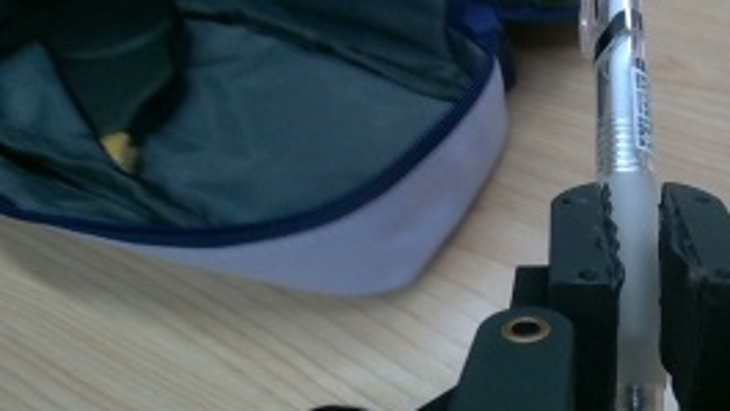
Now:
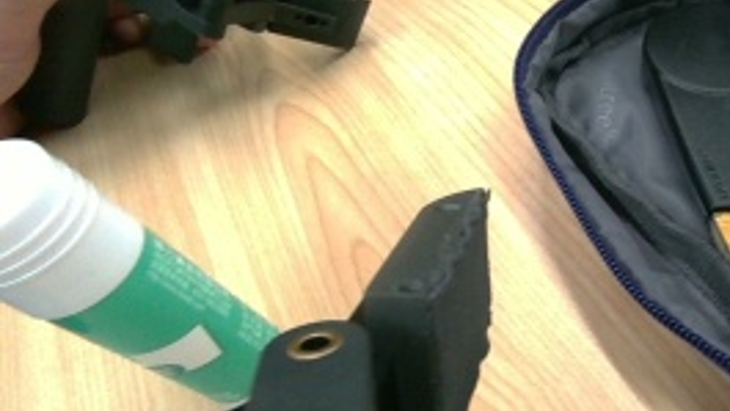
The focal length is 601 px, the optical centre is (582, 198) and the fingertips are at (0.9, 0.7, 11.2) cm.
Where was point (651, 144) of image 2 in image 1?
[66, 110]
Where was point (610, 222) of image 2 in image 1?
[17, 179]
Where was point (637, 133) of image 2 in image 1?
[52, 106]
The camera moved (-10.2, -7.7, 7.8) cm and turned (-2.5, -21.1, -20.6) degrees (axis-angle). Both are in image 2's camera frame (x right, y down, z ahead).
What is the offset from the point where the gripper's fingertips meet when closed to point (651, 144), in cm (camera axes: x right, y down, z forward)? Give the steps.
In image 1: (66, 110)
Lens distortion: small
With the camera's turn undone = (66, 110) rotated by (2.5, 21.1, 20.6) degrees = (414, -8)
Parallax in x = 414 - 651 = -237 px
Pixels from centre = 414 - 582 = -168 px
Depth = (focal length * move right - pixels from centre * move ahead) / parallax = (601 * (-10.2) - (-168) * 7.8) / (-237) = (-6130.2 - (-1310.4)) / (-237) = -4819.8 / (-237) = 20.3 cm
Right of the camera = (x - centre x) * depth / focal length = (651 - 582) * 20.3 / 601 = 2.3 cm
Down from the camera = (y - centre y) * depth / focal length = (144 - 198) * 20.3 / 601 = -1.8 cm
Offset = (right, down, depth) - fingertips = (2.3, -1.8, 20.3) - (0.9, 0.7, 11.2) = (1.4, -2.5, 9.1) cm
Between the fingers? no
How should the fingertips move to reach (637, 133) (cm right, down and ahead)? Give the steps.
In image 1: (52, 106)
Lens distortion: small
With the camera's turn undone = (52, 106) rotated by (2.5, 21.1, 20.6) degrees = (406, -14)
Parallax in x = 406 - 637 = -231 px
Pixels from centre = 406 - 582 = -176 px
Depth = (focal length * move right - pixels from centre * move ahead) / parallax = (601 * (-10.2) - (-176) * 7.8) / (-231) = (-6130.2 - (-1372.8)) / (-231) = -4757.4 / (-231) = 20.6 cm
Right of the camera = (x - centre x) * depth / focal length = (637 - 582) * 20.6 / 601 = 1.9 cm
Down from the camera = (y - centre y) * depth / focal length = (133 - 198) * 20.6 / 601 = -2.2 cm
Offset = (right, down, depth) - fingertips = (1.9, -2.2, 20.6) - (0.9, 0.7, 11.2) = (1.0, -2.9, 9.4) cm
Between the fingers? no
